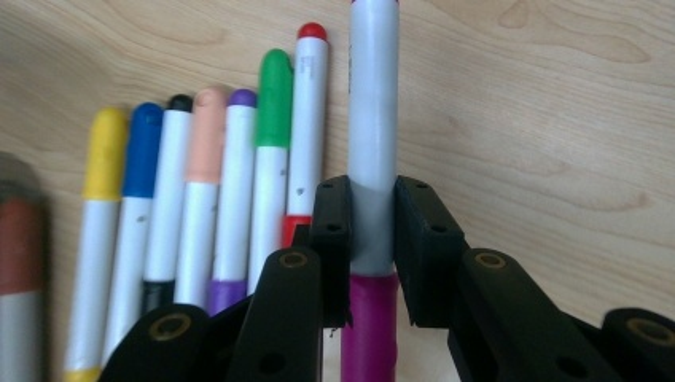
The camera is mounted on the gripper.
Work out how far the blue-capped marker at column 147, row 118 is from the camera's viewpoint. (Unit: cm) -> 16.7 cm
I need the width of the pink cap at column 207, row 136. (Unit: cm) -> 1.5 cm
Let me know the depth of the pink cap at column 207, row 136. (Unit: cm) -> 16.2 cm
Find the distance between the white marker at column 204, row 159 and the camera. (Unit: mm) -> 161 mm
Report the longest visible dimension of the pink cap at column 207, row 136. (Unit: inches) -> 1.8 in
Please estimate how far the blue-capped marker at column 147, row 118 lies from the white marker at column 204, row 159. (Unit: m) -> 0.037 m
